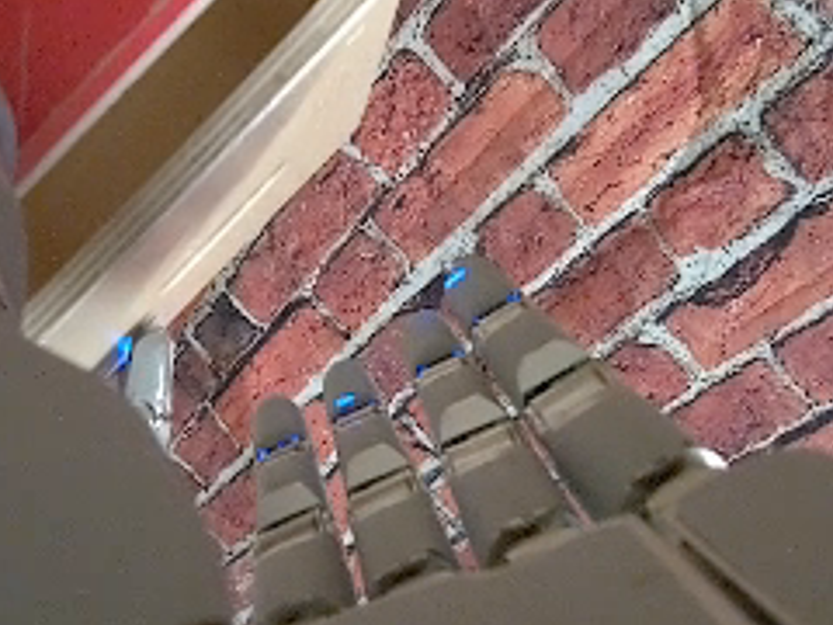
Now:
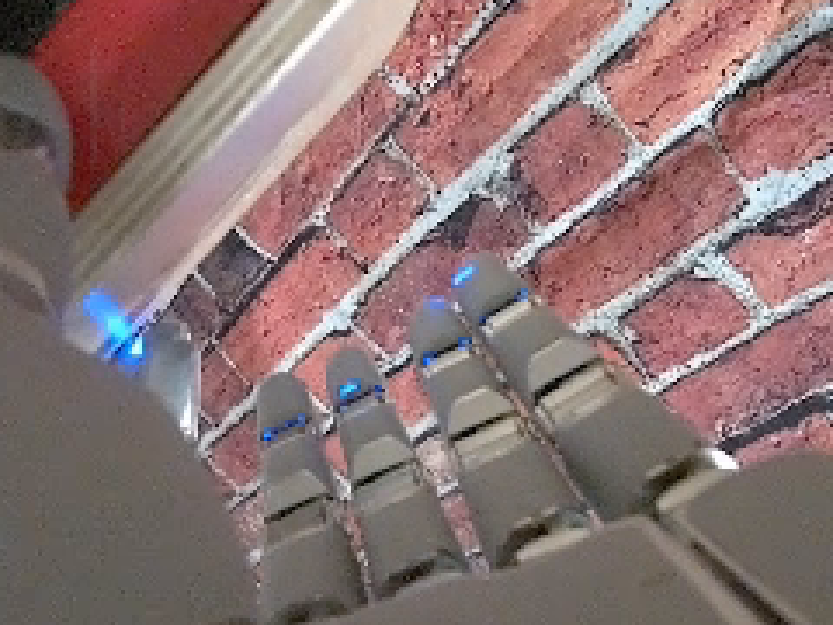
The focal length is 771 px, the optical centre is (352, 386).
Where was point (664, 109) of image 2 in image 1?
[605, 196]
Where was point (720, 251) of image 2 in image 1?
[659, 320]
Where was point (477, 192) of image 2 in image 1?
[446, 267]
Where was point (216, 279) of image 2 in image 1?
[211, 344]
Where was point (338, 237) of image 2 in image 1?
[324, 307]
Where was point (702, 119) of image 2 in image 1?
[638, 205]
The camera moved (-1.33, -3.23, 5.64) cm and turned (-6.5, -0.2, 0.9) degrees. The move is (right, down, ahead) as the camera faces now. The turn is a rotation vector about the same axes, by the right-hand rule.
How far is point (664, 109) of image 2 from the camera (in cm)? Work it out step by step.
Same point in image 1: (605, 196)
Lens distortion: small, but non-square pixels can throw off triangulation
Depth by eye ≈ 49.7 cm
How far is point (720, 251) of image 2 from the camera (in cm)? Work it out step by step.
Same point in image 1: (659, 320)
Lens distortion: small, but non-square pixels can throw off triangulation
Depth by eye ≈ 52.8 cm
